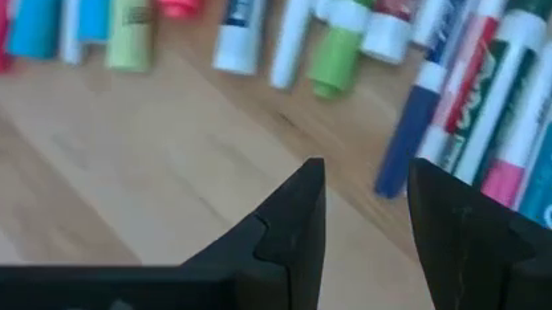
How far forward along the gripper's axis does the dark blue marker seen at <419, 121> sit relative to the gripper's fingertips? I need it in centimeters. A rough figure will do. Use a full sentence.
The along-axis distance from the fingertips to the dark blue marker seen at <419, 121> works out to 6 cm.

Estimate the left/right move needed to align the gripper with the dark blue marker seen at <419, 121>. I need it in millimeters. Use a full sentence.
To be in line with the dark blue marker seen at <419, 121>, the fingertips should slide 27 mm right.

